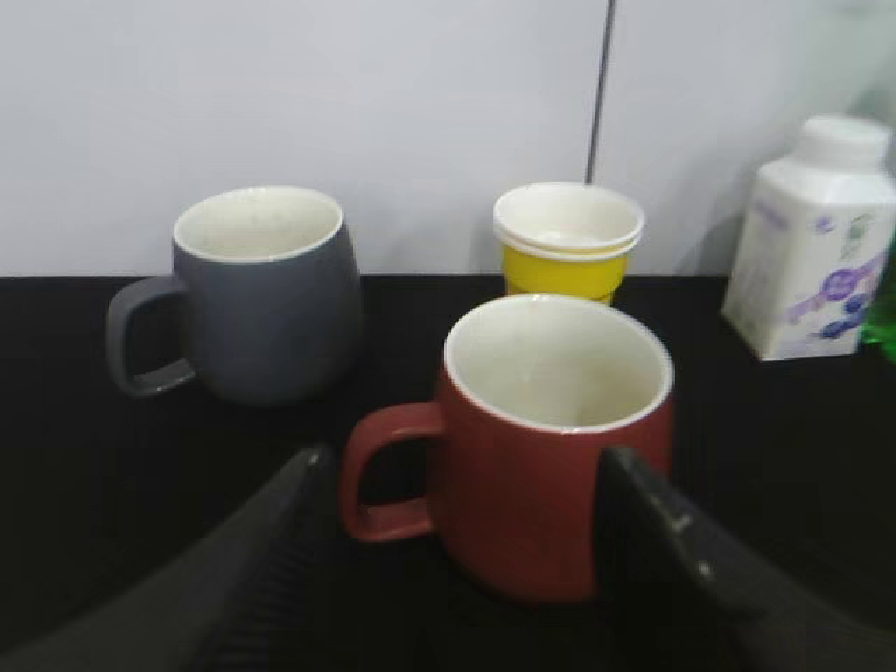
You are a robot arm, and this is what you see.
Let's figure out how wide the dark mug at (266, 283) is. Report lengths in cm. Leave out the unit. 10.7
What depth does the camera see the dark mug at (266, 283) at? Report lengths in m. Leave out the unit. 0.299
